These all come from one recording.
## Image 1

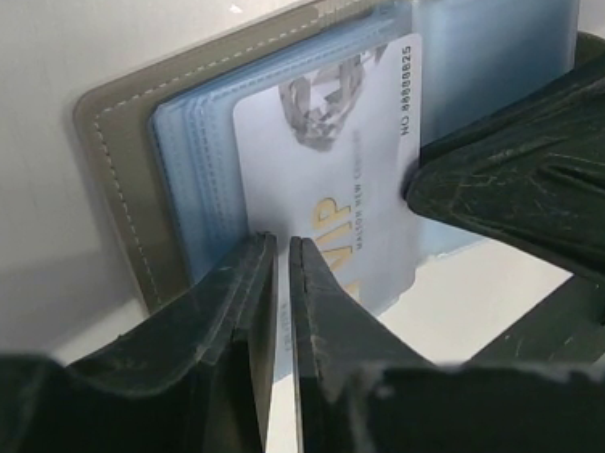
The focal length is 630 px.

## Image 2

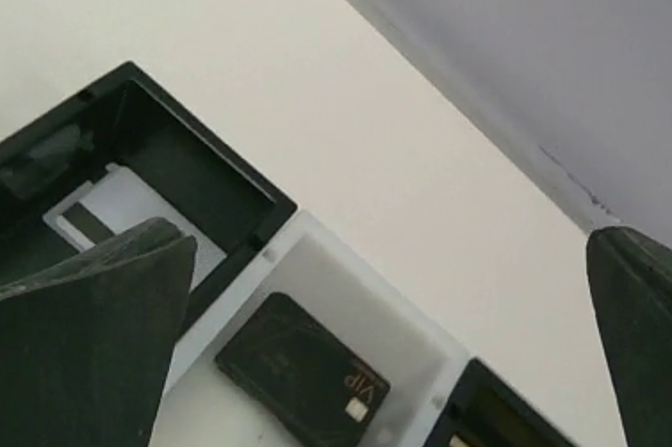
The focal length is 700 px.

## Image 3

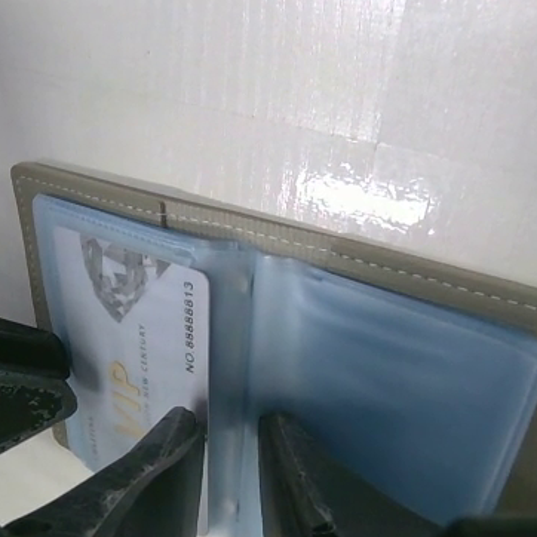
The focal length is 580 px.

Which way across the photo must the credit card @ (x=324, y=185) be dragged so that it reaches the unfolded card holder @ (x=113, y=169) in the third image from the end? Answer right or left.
left

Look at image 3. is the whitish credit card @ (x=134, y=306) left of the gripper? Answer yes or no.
Yes

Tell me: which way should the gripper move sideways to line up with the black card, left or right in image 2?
left

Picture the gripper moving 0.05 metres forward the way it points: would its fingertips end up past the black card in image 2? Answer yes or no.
No

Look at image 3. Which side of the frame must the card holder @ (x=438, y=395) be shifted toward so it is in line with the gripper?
left

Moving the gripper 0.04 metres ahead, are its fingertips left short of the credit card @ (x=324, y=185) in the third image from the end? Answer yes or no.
No

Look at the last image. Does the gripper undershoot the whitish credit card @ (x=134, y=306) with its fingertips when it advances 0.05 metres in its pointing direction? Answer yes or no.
No

